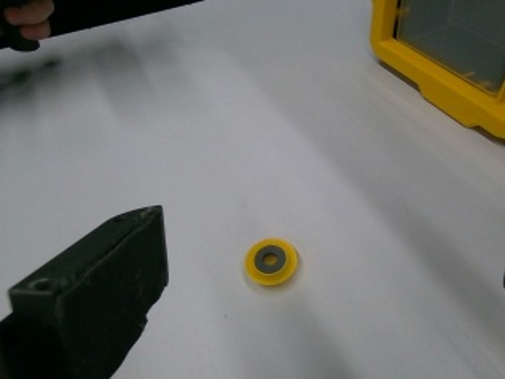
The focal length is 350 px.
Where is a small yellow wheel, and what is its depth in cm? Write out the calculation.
Position in the image: (271, 258)
Edges: (246, 262), (297, 262)
Apparent span = 297 - 246 = 51 px
Actual span ≈ 2.9 cm
Distance = focal length · actual span / apparent span = 350 · 2.9 / 51 = 19.9 cm
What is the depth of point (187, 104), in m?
0.309
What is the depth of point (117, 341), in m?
0.069
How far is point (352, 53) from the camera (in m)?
0.351
